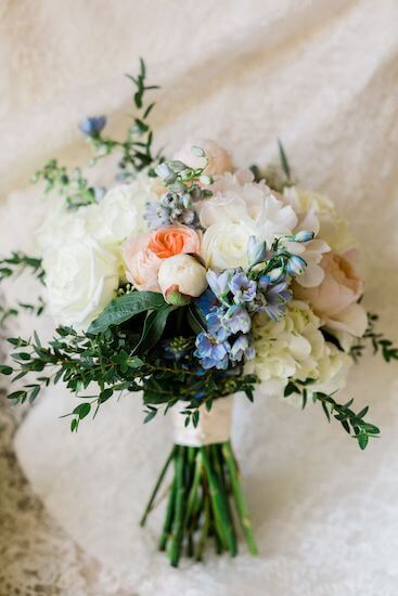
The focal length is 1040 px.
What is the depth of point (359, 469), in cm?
99.9
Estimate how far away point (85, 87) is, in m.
1.03
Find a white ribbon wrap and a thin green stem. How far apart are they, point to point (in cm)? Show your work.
White ribbon wrap: pixel (206, 424), depth ~ 92.8 cm
Thin green stem: pixel (178, 508), depth ~ 95.2 cm
Gap across the image ~ 8.4 cm
Depth gap = 95.2 - 92.8 = 2.4 cm
Straight-line distance = sqrt(gap across the image**2 + depth gap**2) = sqrt(8.4**2 + 2.4**2) = 8.7 cm
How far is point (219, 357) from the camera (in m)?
0.79
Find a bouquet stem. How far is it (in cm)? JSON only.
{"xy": [202, 502], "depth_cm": 97.2}
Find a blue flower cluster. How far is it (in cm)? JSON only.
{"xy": [245, 301], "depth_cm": 76.8}
